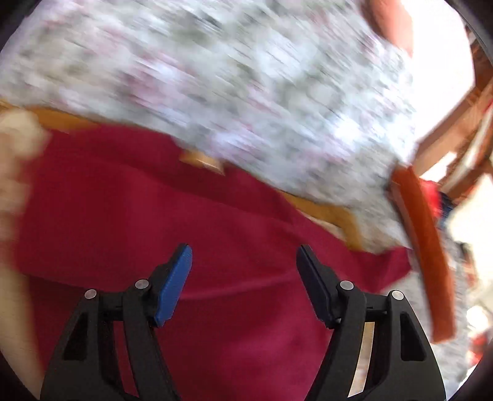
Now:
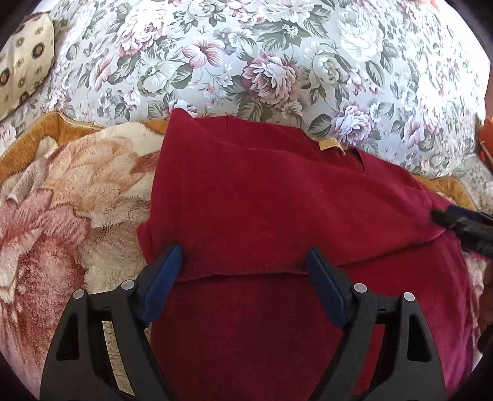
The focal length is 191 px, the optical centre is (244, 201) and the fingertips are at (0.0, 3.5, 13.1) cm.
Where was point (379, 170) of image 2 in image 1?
[249, 189]
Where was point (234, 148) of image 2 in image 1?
[85, 160]
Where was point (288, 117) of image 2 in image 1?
[163, 124]
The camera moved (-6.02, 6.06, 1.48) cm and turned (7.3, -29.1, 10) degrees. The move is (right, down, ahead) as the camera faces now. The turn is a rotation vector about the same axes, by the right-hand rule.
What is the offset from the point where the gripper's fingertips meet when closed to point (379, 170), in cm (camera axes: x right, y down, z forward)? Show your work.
In image 1: (249, 189)
Lens distortion: too large to triangulate
Estimated depth ≈ 23.8 cm
Right of the camera ≈ 21.0 cm
Down from the camera ≈ -4.9 cm
From the fingertips = (right, down, depth) - fingertips = (21.0, -4.9, 23.8) - (0.0, 3.5, 13.1) = (21.0, -8.4, 10.7) cm
Between the fingers? no
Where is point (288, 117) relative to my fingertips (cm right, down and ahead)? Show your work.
In image 1: (163, 124)
Lens distortion: noticeable, but triangulation still works here
Without the rotation = (163, 124) rotated by (-7.3, 29.1, -10) degrees = (257, 162)
Shift in y = 162 - 117 = 45 px
Pixels from centre = 162 - 201 = -39 px
Depth = (focal length * move down - pixels from centre * move ahead) / shift = (191 * 6.06 - (-39) * 1.48) / 45 = (1157.46 - (-57.72)) / 45 = 1215.18 / 45 = 27.0 cm
Right of the camera ≈ 6.9 cm
Down from the camera ≈ -13.1 cm
From the fingertips = (right, down, depth) - fingertips = (6.9, -13.1, 27.0) - (0.0, 3.5, 13.1) = (6.9, -16.6, 13.9) cm
Between the fingers? no
